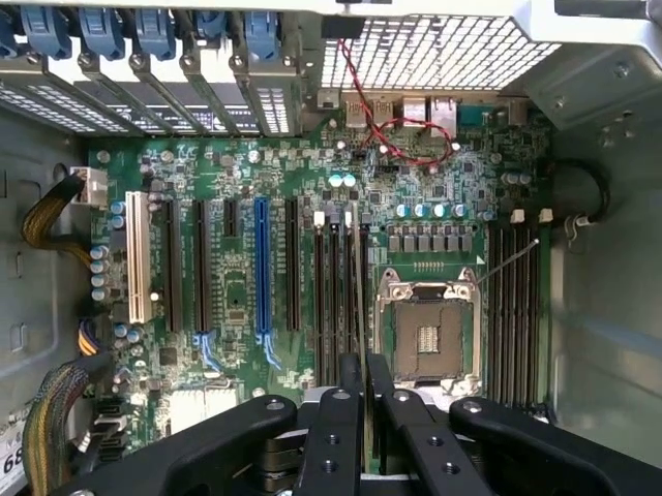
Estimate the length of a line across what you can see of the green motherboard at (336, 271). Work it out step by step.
Real span: about 27.4 cm
Edges: (98, 296), (492, 256)
Span in the image = sqrt((492 - 98)^2 + (296 - 256)^2) = 396 px
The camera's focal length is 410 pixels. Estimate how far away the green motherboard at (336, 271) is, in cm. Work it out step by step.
Distance = focal length * real span / span in the image = 410 * 27.4 / 396 = 28.4 cm
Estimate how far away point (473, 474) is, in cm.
7.3
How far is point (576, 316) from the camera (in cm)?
27.4
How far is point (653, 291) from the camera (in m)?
0.210
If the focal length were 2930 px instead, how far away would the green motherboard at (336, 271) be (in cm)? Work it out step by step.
Distance = focal length * real span / span in the image = 2930 * 27.4 / 396 = 202.7 cm
